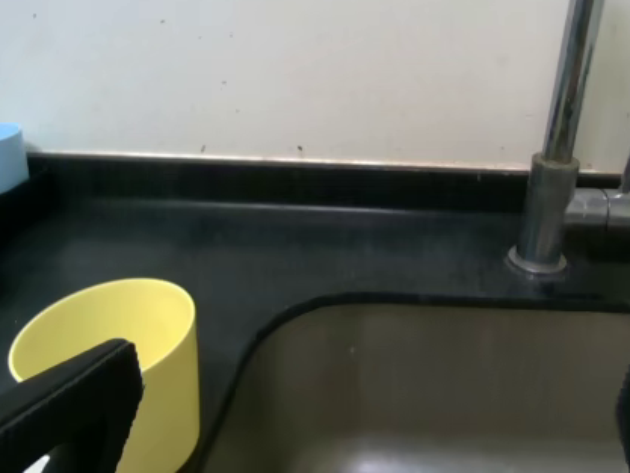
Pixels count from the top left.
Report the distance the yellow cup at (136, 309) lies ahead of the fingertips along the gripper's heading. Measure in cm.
13.7 centimeters
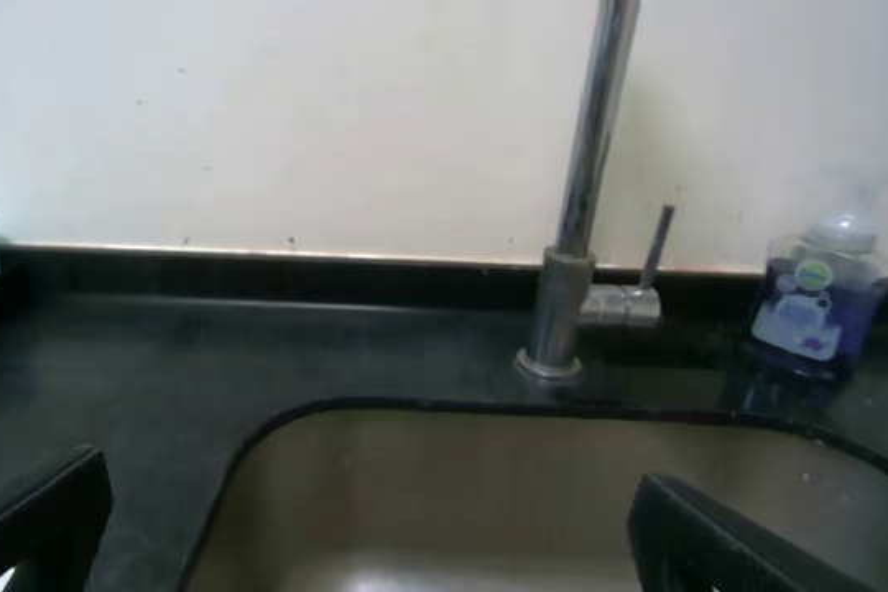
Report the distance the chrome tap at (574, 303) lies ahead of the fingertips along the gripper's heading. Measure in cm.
28.0 centimeters
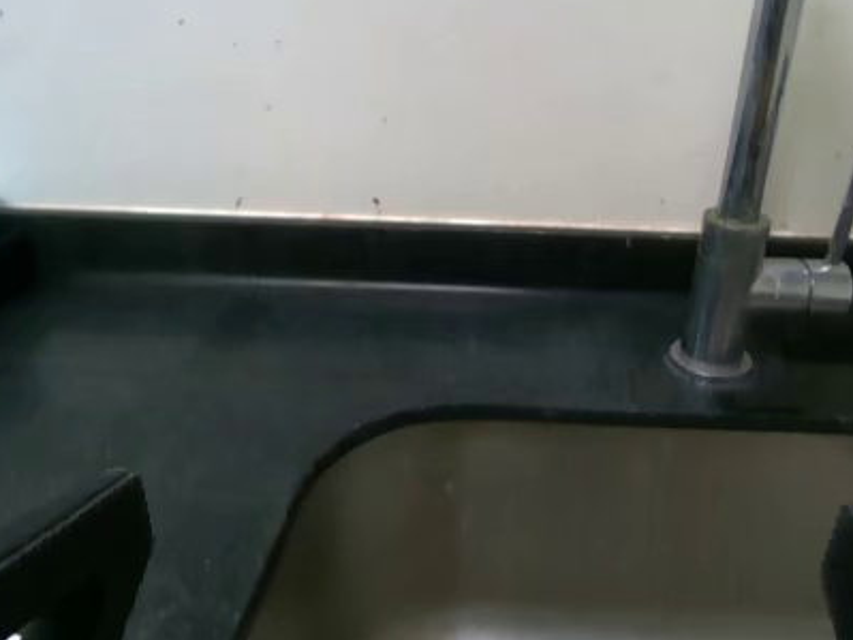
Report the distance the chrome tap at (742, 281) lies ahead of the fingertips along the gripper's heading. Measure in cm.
28.1 centimeters
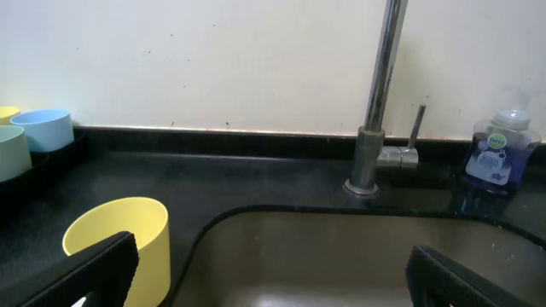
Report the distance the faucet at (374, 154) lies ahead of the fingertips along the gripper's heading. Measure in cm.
28.1 centimeters
